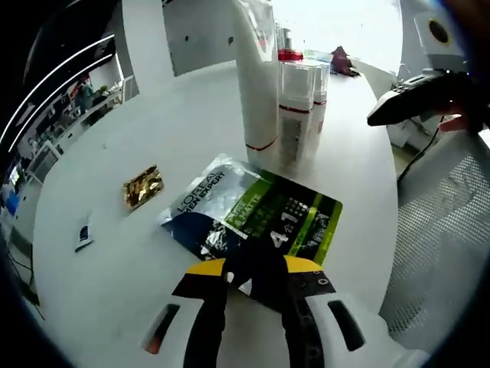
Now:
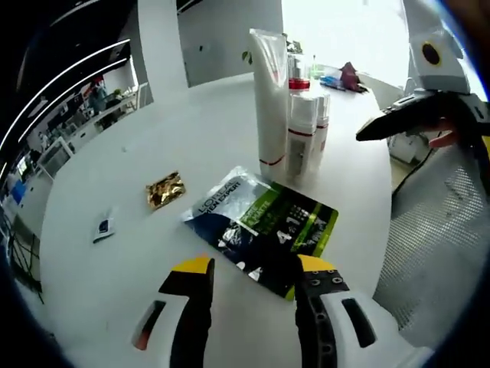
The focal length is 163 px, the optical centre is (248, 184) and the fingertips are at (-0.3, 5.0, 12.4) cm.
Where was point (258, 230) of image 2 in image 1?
[247, 231]
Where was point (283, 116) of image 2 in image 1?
[273, 92]
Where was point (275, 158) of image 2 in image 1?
[264, 142]
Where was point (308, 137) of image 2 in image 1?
[305, 114]
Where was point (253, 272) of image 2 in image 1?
[244, 285]
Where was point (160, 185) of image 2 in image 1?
[137, 181]
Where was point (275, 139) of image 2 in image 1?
[263, 118]
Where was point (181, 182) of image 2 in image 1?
[159, 176]
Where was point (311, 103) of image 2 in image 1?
[307, 73]
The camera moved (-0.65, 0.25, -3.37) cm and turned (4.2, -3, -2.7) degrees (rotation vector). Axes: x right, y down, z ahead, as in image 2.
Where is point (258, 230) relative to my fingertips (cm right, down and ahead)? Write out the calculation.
Same point in image 1: (247, 231)
Lens distortion: small
Without the rotation = (247, 231) rotated by (-4.2, 3, 2.7) degrees = (253, 244)
Disparity in y = 244 - 230 = 14 px
Pixels from centre = 244 - 184 = 60 px
Depth = (focal length * move down - pixels from centre * move ahead) / disparity = (163 * 0.25 - 60 * (-3.37)) / 14 = (40.75 - (-202.2)) / 14 = 242.95 / 14 = 17.4 cm
Right of the camera ≈ 1.1 cm
Down from the camera ≈ 5.1 cm
From the fingertips = (right, down, depth) - fingertips = (1.1, 5.1, 17.4) - (-0.3, 5.0, 12.4) = (1.4, 0.1, 5.0) cm
Between the fingers? no
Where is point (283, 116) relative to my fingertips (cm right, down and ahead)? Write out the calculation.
Same point in image 1: (273, 92)
Lens distortion: too large to triangulate
Depth by eye ≈ 16.1 cm
Right of the camera ≈ 3.8 cm
Down from the camera ≈ -7.2 cm
From the fingertips = (right, down, depth) - fingertips = (3.8, -7.2, 16.1) - (-0.3, 5.0, 12.4) = (4.1, -12.2, 3.7) cm
Between the fingers? no
